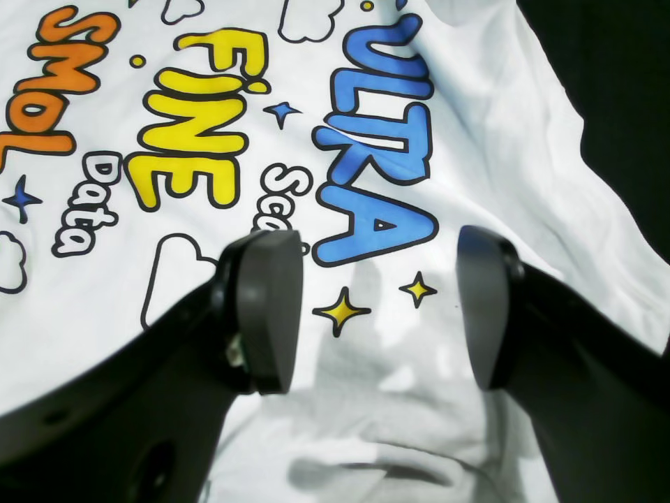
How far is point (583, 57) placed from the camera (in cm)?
27.2

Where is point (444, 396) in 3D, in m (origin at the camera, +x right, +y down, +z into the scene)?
(0.061, 0.080, 0.206)

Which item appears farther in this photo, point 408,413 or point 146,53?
point 146,53

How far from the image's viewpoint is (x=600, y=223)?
0.226 meters

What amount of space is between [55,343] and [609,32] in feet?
1.426

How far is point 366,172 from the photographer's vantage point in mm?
250

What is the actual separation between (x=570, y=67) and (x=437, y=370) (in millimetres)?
245

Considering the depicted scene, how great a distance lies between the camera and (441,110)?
0.261 meters

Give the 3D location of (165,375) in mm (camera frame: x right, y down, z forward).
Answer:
(-28, 21, 67)

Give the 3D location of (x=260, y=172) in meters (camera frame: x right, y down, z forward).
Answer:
(-0.046, -0.050, 0.252)

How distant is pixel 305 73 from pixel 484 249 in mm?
232

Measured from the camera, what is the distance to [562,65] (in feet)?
0.888

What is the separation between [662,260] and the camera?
22.3 centimetres

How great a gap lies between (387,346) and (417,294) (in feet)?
0.117

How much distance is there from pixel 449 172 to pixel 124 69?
0.767 feet

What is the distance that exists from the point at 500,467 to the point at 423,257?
122 millimetres

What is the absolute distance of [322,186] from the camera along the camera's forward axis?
24.8cm

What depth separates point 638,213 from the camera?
0.234m

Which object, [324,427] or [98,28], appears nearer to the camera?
[324,427]

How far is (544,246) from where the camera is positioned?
0.743 ft
